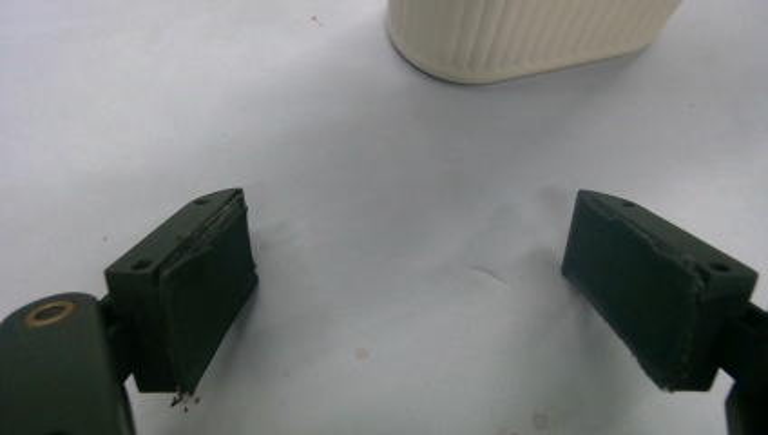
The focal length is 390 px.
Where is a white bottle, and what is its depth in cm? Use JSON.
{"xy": [475, 40], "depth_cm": 11.3}
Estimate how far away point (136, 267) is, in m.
0.063
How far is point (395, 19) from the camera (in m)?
0.125
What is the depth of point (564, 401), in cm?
9.2
